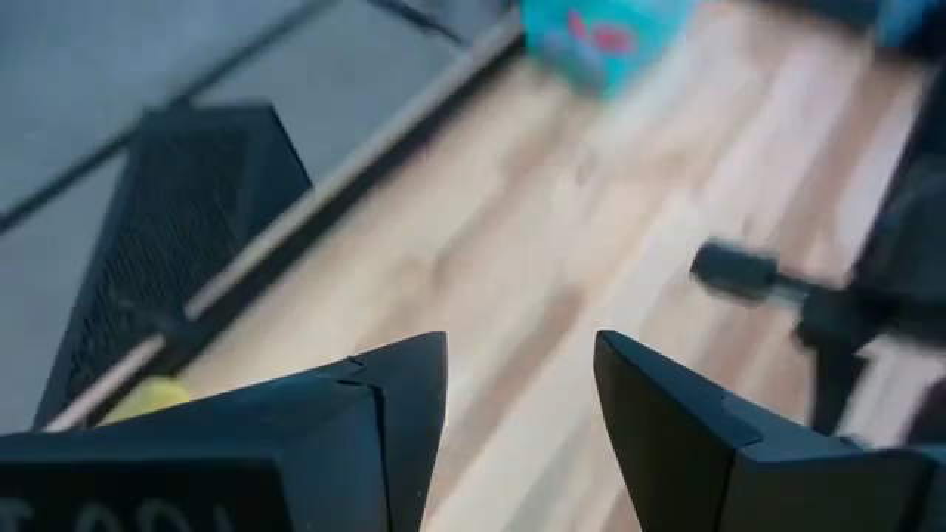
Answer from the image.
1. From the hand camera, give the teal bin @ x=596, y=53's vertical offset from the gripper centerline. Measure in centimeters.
9.7 up
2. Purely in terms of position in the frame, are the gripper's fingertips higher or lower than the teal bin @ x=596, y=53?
lower
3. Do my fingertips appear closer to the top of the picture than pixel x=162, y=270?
no
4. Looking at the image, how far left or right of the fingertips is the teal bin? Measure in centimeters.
10.6 right
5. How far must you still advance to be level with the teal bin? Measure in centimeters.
42.2
